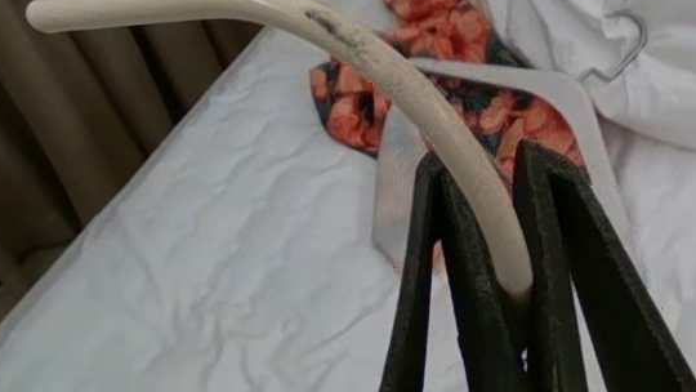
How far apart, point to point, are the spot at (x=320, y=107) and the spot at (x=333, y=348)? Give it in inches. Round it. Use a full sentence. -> The Euclidean distance from the spot at (x=320, y=107) to the spot at (x=333, y=348) measures 14 inches.
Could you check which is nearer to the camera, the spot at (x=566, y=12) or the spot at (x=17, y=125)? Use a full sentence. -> For the spot at (x=566, y=12) versus the spot at (x=17, y=125), closer to the camera is the spot at (x=566, y=12).
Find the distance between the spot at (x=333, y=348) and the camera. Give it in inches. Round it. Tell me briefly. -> The spot at (x=333, y=348) is at a depth of 35 inches.
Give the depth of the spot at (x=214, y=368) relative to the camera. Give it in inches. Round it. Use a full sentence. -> The distance between the lens and the spot at (x=214, y=368) is 36 inches.
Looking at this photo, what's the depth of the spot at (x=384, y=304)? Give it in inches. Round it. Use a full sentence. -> The camera is separated from the spot at (x=384, y=304) by 36 inches.
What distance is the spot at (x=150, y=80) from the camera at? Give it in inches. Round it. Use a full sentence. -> Seen from the camera, the spot at (x=150, y=80) lies at a depth of 72 inches.
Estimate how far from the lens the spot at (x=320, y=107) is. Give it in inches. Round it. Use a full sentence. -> In camera coordinates, the spot at (x=320, y=107) has a depth of 44 inches.
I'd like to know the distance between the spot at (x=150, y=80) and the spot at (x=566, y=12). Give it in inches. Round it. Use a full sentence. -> The distance from the spot at (x=150, y=80) to the spot at (x=566, y=12) is 43 inches.
